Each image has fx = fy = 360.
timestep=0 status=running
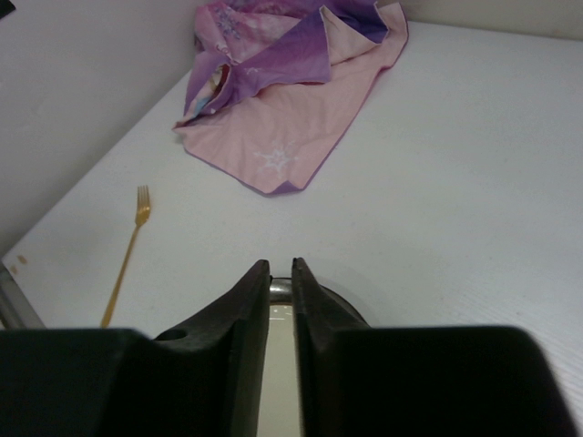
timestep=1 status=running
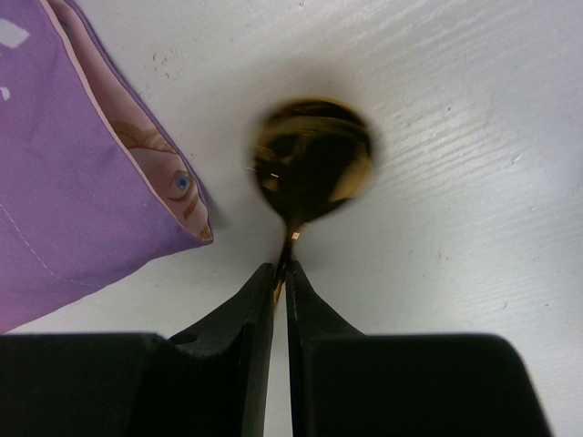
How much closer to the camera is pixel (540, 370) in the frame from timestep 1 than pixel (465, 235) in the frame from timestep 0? 186 millimetres
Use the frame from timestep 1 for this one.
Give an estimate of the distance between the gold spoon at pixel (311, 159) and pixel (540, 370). approx. 157 millimetres
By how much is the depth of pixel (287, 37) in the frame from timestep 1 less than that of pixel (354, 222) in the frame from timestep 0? 302 millimetres
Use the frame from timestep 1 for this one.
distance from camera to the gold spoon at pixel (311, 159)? approx. 118 millimetres
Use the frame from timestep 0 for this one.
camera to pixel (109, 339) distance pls approx. 34 millimetres
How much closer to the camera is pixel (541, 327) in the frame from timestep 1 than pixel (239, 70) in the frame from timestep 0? 451 millimetres
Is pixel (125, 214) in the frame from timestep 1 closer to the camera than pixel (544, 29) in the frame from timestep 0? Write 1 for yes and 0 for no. 1
